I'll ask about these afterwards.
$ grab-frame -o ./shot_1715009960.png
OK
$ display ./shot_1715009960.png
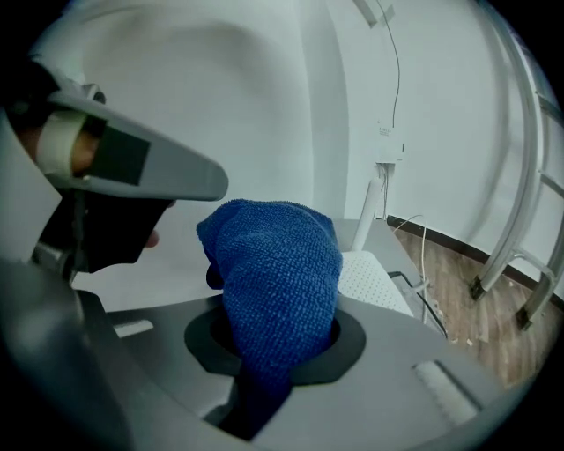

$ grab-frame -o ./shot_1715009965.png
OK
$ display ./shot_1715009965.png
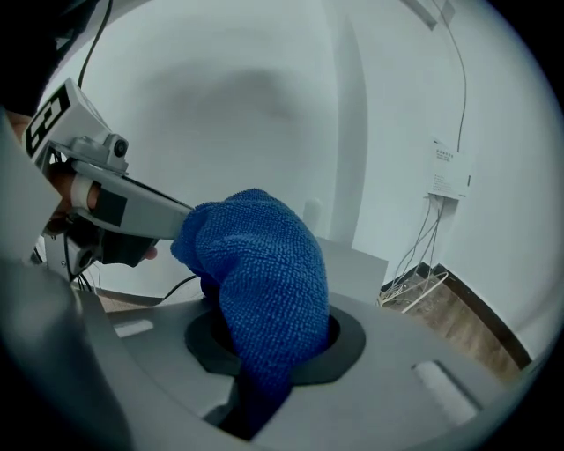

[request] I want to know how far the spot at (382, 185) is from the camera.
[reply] About 27.7cm.
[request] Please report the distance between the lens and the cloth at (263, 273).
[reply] Depth: 5.5cm.
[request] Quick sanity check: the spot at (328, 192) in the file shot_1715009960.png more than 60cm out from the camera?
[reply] No.
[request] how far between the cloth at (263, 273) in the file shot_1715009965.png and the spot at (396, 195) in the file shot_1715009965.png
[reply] My estimate is 41.7cm.
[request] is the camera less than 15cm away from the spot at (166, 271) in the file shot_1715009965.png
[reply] No.
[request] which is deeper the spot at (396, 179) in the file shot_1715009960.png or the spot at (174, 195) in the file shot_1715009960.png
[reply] That's the spot at (396, 179) in the file shot_1715009960.png.
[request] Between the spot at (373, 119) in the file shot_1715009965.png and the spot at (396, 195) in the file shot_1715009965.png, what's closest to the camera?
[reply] The spot at (373, 119) in the file shot_1715009965.png is the nearer one.
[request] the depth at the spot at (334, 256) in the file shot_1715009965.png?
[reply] I'd say 24.5cm.
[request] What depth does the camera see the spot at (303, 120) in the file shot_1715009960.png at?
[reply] Its depth is about 30.9cm.
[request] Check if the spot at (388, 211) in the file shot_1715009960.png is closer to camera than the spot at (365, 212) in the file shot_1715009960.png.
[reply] No.
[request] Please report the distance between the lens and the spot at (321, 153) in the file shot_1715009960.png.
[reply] The camera is 35.1cm from the spot at (321, 153) in the file shot_1715009960.png.
